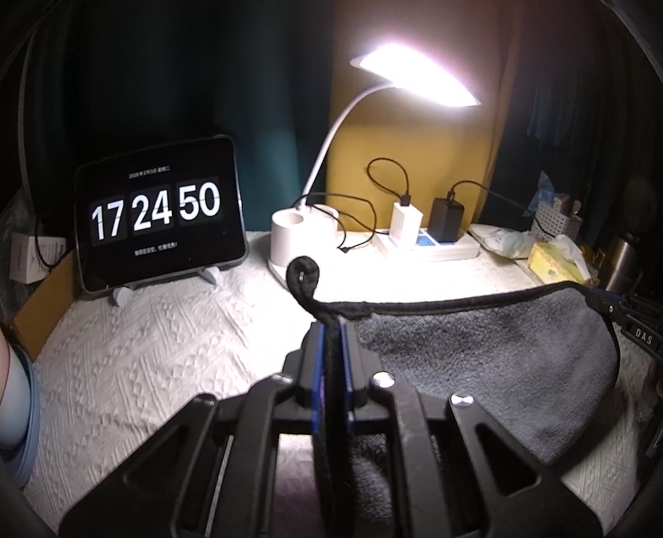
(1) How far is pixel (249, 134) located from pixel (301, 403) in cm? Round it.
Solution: 35 cm
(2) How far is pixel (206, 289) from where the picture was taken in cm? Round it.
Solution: 29 cm
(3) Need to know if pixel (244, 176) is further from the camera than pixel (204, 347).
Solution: yes
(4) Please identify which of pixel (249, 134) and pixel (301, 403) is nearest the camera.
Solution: pixel (301, 403)
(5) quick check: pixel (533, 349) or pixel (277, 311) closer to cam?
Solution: pixel (533, 349)
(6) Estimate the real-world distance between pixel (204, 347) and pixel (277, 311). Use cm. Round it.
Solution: 9 cm
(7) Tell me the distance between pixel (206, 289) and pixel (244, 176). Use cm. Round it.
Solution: 17 cm
